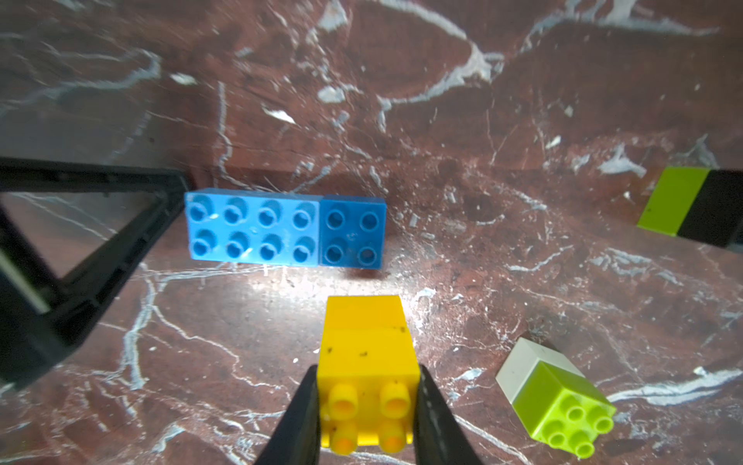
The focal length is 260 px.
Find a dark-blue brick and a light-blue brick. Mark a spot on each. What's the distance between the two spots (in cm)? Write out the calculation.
Dark-blue brick: pixel (352, 231), depth ~ 12.8 cm
Light-blue brick: pixel (254, 228), depth ~ 12.9 cm
Gap in the image plane ~ 4.9 cm
Depth gap = 12.9 - 12.8 = 0.1 cm
Distance = sqrt(gap in the image plane**2 + depth gap**2) = sqrt(4.9**2 + 0.1**2) = 4.9 cm
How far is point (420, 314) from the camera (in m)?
0.161
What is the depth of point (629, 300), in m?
0.159
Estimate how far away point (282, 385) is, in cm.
17.3
